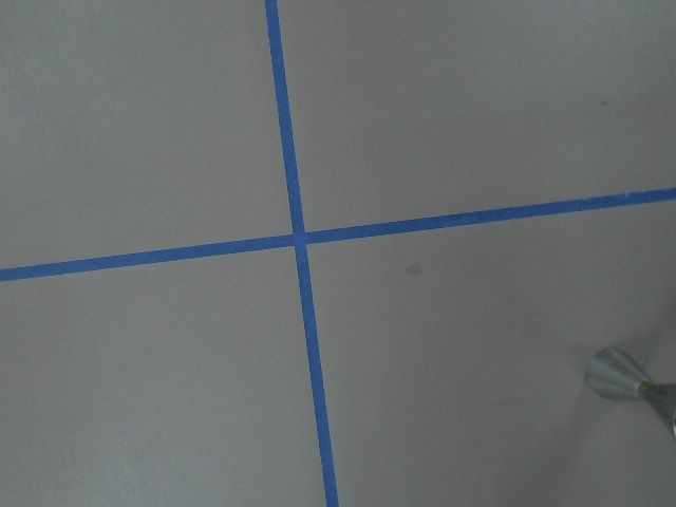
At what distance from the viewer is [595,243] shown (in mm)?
398

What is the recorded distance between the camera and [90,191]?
0.409m

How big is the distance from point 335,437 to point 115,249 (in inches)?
9.47

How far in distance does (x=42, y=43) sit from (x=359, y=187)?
0.952 feet

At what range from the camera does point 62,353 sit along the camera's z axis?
41.3cm

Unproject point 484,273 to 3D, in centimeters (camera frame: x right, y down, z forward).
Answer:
(11.9, 1.4, 40.1)

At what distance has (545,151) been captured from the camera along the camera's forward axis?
15.64 inches

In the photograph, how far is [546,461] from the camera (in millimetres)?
403

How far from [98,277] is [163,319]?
0.212 feet

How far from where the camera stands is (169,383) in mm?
411

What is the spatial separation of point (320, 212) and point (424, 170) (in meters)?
0.091

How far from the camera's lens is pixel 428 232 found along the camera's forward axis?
40.2 centimetres

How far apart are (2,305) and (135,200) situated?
14.6 centimetres

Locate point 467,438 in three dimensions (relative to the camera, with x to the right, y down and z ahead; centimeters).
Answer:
(10.6, 15.0, 40.5)

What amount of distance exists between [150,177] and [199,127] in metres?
0.058

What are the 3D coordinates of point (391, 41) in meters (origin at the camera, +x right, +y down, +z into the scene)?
(0.043, -0.174, 0.399)

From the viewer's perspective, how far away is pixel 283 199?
40.4cm

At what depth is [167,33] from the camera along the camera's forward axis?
15.90 inches
